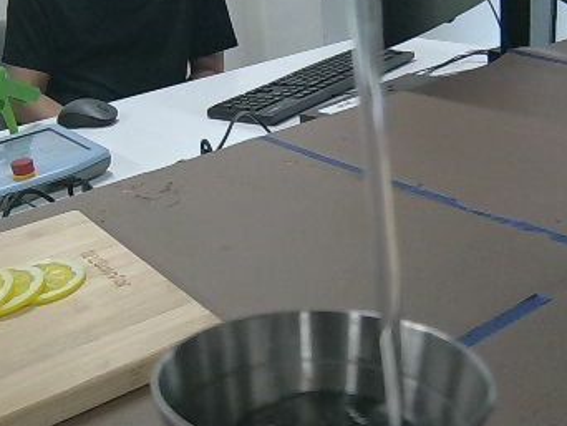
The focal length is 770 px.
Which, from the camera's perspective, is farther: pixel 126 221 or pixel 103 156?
pixel 103 156

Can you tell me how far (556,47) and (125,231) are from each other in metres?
0.690

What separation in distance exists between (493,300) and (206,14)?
1.408m

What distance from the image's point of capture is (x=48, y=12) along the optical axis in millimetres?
1628

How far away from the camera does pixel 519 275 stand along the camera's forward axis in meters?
0.488

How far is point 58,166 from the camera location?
1.015 m

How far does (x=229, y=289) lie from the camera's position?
50.7cm

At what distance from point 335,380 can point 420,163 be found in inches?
21.54

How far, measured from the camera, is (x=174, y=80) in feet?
5.748

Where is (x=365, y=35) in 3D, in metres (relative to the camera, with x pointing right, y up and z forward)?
(0.018, 0.040, 0.175)

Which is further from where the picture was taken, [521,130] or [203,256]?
[521,130]

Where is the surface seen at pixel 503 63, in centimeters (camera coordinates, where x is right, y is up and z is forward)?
(27.9, 19.0, 99.4)

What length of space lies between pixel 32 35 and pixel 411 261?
1349mm

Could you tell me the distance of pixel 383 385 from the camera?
15.6 cm

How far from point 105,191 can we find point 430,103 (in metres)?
0.376

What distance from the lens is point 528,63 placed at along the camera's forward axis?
0.981 m

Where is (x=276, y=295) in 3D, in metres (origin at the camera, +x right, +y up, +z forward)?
(-0.005, -0.053, 0.494)

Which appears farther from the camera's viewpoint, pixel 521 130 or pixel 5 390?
pixel 521 130

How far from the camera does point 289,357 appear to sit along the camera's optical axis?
0.156 metres

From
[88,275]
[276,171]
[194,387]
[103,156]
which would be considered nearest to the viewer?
[194,387]

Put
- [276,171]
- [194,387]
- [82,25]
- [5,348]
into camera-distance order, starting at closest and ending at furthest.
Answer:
1. [194,387]
2. [5,348]
3. [276,171]
4. [82,25]

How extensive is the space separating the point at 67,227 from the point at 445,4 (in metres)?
0.711

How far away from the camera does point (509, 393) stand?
0.382 metres
